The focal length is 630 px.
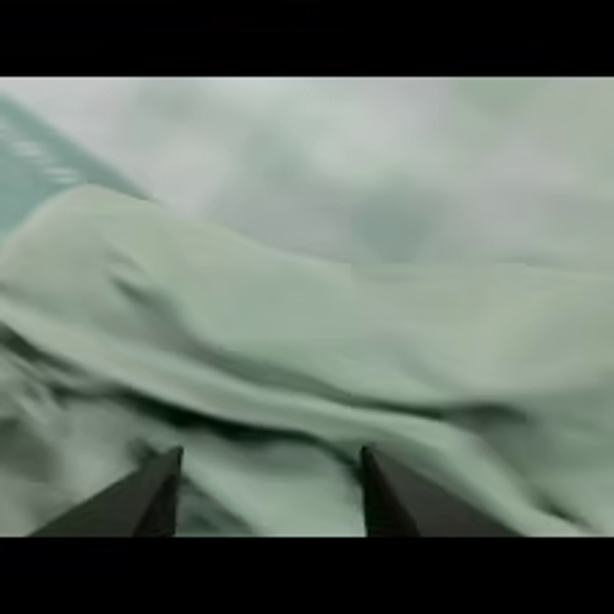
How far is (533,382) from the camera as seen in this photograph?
0.934 ft

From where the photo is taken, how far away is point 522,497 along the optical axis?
0.951 feet

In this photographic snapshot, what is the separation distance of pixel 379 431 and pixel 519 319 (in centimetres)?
8.4

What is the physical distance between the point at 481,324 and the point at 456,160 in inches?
3.26

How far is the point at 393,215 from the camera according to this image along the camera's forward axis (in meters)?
0.32

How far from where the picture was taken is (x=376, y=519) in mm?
179

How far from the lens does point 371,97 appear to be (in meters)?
0.33

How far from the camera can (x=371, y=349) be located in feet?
0.98

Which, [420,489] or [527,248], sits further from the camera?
[527,248]

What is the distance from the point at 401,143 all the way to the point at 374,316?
9.2cm

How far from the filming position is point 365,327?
0.991 feet

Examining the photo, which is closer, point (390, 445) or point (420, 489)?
point (420, 489)

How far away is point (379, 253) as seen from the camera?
321 millimetres

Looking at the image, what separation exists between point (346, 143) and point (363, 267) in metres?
0.07

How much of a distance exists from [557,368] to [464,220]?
83 mm

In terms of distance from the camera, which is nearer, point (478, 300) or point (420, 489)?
point (420, 489)

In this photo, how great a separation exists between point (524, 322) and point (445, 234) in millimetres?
57

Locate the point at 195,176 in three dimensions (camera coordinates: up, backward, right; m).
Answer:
(0.093, -0.355, -0.040)

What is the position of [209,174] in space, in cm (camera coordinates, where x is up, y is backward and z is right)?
(9.4, -35.3, -3.2)

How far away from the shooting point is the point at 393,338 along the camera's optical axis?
0.30 metres

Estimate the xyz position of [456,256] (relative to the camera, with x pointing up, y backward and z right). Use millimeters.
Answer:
(42, -308, 93)
